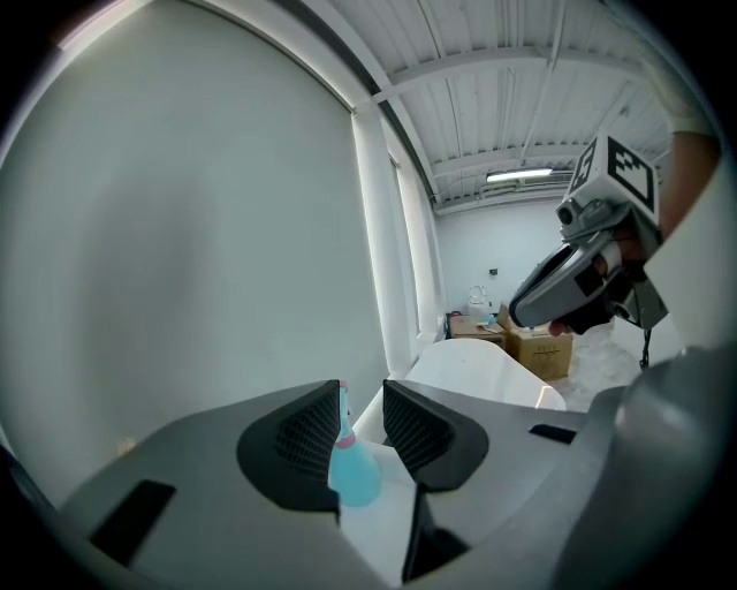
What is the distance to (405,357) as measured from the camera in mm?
1086

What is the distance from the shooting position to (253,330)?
415 millimetres

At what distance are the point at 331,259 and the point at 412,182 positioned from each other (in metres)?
1.650

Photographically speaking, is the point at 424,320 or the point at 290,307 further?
the point at 424,320

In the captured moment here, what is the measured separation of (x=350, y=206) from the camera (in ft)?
2.889

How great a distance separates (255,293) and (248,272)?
59 mm

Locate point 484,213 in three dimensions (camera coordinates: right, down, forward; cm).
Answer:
(243.2, -170.6, 303.0)

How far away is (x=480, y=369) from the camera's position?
86.0 cm

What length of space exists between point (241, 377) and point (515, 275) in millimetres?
4357

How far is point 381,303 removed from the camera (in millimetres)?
1078

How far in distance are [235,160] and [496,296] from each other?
4277 millimetres

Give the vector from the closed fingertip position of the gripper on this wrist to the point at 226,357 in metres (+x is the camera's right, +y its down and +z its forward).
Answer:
(-0.350, 0.098, 0.230)

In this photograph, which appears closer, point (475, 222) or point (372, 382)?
point (372, 382)

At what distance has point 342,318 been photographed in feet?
2.473

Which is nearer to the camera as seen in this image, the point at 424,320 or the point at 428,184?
the point at 424,320

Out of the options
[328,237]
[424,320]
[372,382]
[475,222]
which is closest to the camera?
[328,237]

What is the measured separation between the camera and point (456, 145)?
1726mm

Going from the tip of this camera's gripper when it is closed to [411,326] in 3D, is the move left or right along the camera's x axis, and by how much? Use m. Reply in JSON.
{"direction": "right", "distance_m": 0.284}

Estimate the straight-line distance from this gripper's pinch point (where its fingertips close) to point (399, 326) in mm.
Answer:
985

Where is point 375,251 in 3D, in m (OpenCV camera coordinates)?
(0.052, -0.267, 1.039)

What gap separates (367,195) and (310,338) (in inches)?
35.62

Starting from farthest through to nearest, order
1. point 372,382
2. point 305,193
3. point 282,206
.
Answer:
point 372,382, point 305,193, point 282,206

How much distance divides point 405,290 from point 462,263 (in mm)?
3003

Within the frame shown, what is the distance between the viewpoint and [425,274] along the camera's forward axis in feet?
6.051

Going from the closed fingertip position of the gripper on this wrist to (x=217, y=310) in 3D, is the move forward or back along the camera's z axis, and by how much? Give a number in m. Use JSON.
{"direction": "forward", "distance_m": 0.225}

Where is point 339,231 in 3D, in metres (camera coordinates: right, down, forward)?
(-0.133, -0.303, 0.783)

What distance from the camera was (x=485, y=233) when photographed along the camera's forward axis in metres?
3.101
